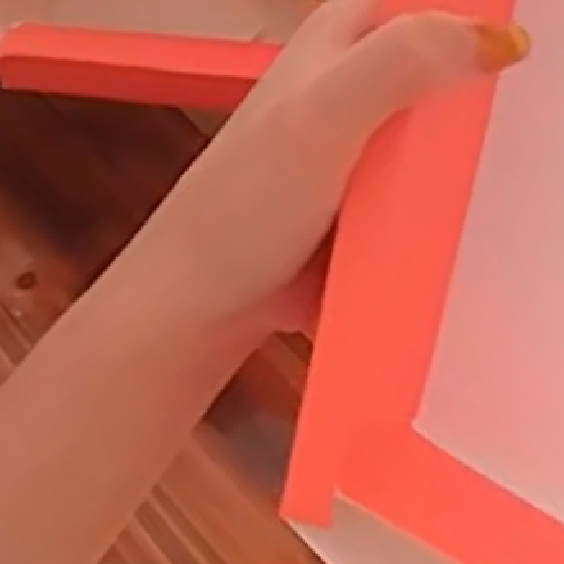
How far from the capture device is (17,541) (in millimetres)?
340

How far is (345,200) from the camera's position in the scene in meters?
0.28

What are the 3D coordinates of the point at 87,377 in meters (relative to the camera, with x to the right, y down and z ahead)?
(-0.050, 0.025, 0.318)

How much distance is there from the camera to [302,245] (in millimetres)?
286

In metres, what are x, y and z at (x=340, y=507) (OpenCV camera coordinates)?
(0.014, 0.054, 0.302)

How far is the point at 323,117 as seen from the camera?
0.27 metres

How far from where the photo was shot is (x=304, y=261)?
0.952 feet

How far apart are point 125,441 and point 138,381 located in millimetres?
23

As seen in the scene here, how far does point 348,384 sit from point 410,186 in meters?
0.05

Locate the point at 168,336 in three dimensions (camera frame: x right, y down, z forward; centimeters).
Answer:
(-2.9, 1.4, 31.0)

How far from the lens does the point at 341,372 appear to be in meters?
0.30

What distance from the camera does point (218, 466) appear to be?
1.664 feet

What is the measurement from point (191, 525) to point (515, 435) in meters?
0.17

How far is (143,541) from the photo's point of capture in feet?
1.61

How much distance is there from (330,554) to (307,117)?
11.0 centimetres

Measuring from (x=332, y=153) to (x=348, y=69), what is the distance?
2.0cm

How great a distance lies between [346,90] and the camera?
262mm
